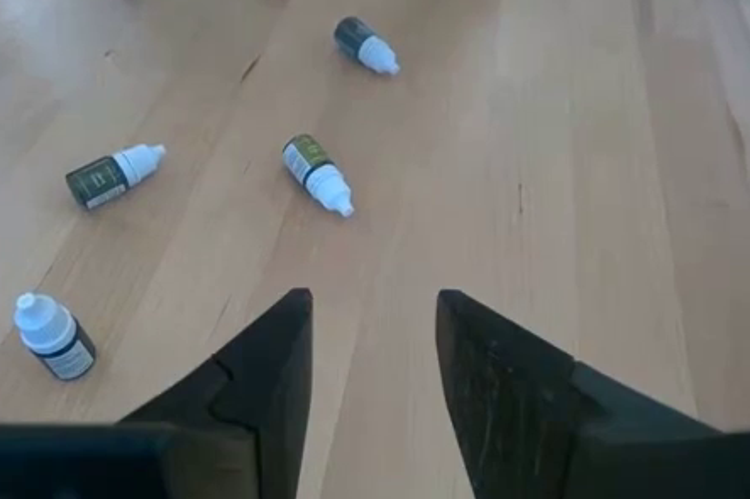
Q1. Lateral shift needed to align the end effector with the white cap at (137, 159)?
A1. 0.099 meters to the left.

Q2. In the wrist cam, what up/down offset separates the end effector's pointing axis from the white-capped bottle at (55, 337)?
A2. 0.044 meters down.

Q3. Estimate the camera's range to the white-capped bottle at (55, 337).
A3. About 0.191 meters.

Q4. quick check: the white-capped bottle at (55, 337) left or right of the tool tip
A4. Left.

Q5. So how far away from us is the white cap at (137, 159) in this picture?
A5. About 0.263 meters.

